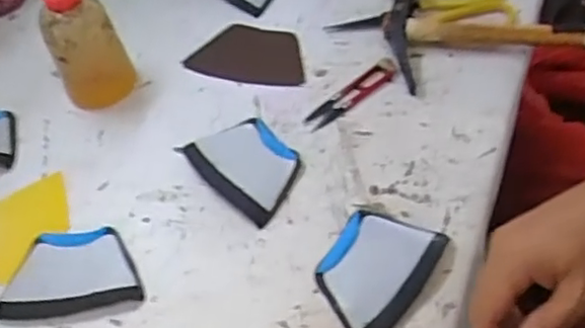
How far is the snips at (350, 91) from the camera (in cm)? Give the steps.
Edge pixels: (305, 123), (391, 60)
True size ≈ 9.6 cm
Size in pixels = √((391 - 305)² + (123 - 60)²) = 107 px
Focal length ≈ 660 px
Depth = focal length × true size / size in pixels = 660 × 9.6 / 107 = 59.2 cm
